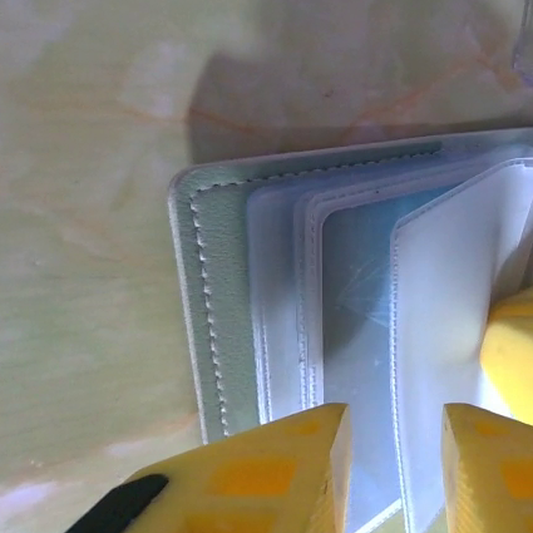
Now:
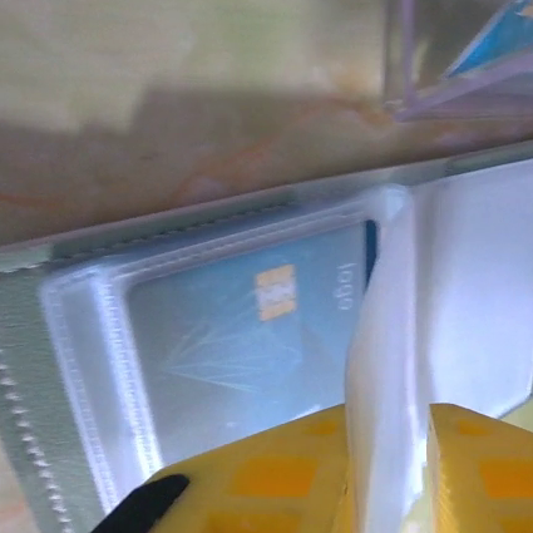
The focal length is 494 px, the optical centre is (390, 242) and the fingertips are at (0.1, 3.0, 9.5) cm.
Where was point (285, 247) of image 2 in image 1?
[434, 194]
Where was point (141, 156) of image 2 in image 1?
[324, 93]
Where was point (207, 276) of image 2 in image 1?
[380, 213]
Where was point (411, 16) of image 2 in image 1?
out of view
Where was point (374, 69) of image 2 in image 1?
[511, 35]
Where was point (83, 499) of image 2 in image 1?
[243, 416]
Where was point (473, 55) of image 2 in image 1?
out of view
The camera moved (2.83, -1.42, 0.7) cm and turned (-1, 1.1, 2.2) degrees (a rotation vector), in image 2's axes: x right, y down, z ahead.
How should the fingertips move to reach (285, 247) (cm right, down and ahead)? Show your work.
Same point in image 1: (434, 194)
Lens distortion: small
Corrected for the turn = (434, 194) rotated by (1, -1.1, -2.2) degrees = (422, 184)
Disparity in x = 422 - 285 = 137 px
Pixels from centre = 422 - 390 = 32 px
Depth = (focal length * move right - pixels from centre * move ahead) / disparity = (494 * 2.83 - 32 * 0.7) / 137 = (1398.02 - 22.4) / 137 = 1375.62 / 137 = 10.0 cm
Right of the camera = (x - centre x) * depth / focal length = (285 - 390) * 10.0 / 494 = -2.1 cm
Down from the camera = (y - centre y) * depth / focal length = (247 - 242) * 10.0 / 494 = 0.1 cm
Offset = (right, down, depth) - fingertips = (-2.1, 0.1, 10.0) - (0.1, 3.0, 9.5) = (-2.2, -2.9, 0.5) cm
Between the fingers? no
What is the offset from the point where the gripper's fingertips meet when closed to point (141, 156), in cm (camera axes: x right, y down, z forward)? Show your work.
Same point in image 1: (324, 93)
Lens distortion: small
Corrected for the turn = (324, 93) rotated by (1, -1.1, -2.2) degrees = (308, 86)
Disparity in x = 308 - 141 = 167 px
Pixels from centre = 308 - 390 = -82 px
Depth = (focal length * move right - pixels from centre * move ahead) / disparity = (494 * 2.83 - (-82) * 0.7) / 167 = (1398.02 - (-57.4)) / 167 = 1455.42 / 167 = 8.7 cm
Right of the camera = (x - centre x) * depth / focal length = (141 - 390) * 8.7 / 494 = -4.4 cm
Down from the camera = (y - centre y) * depth / focal length = (156 - 242) * 8.7 / 494 = -1.5 cm
Offset = (right, down, depth) - fingertips = (-4.4, -1.5, 8.7) - (0.1, 3.0, 9.5) = (-4.5, -4.5, -0.8) cm
Between the fingers? no
